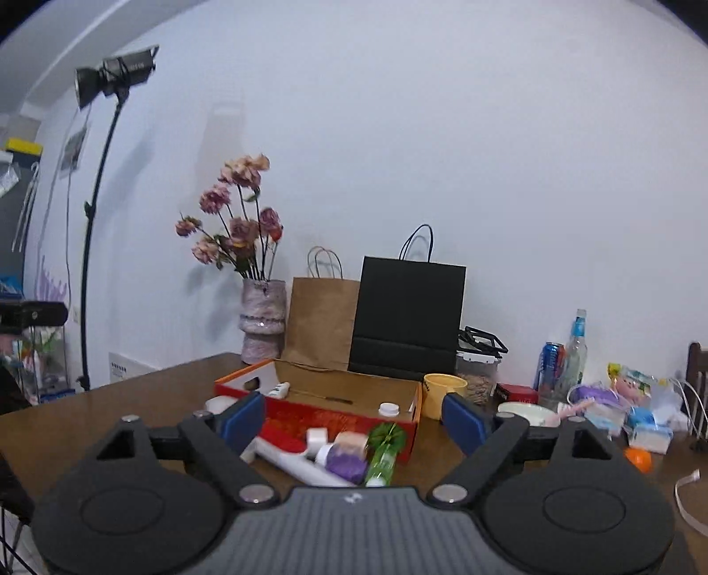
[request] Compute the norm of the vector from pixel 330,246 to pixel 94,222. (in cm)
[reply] Approximately 133.3 centimetres
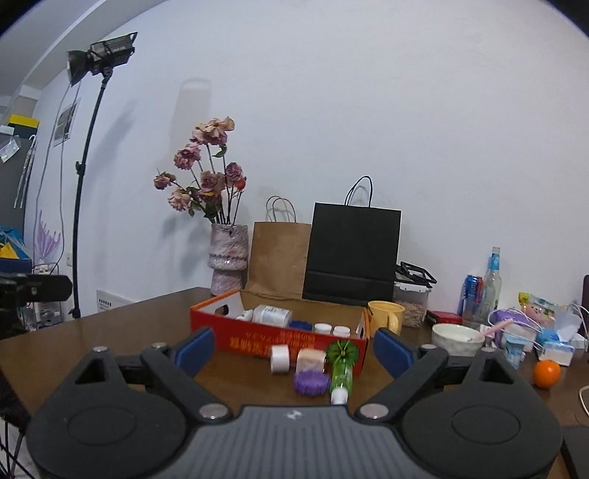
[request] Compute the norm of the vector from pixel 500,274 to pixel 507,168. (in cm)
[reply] Approximately 36.2 centimetres
